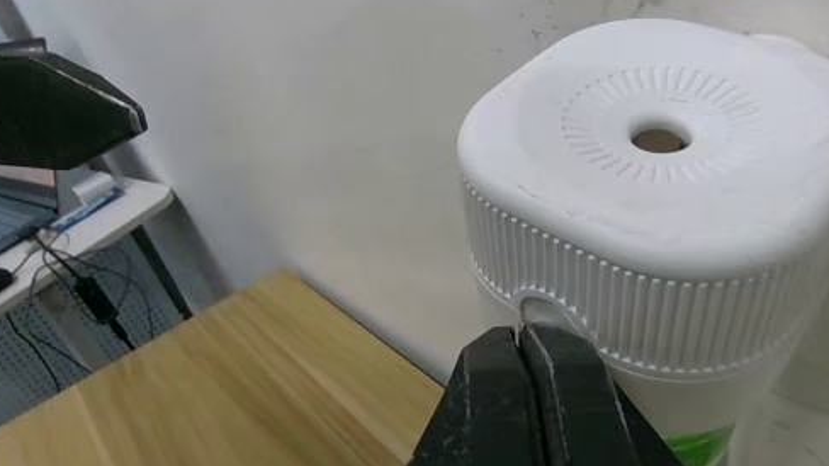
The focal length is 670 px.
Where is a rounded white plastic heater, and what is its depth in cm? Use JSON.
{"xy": [665, 172], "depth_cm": 9.0}
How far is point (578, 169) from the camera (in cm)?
9.3
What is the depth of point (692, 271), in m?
0.079
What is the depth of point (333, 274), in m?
0.544
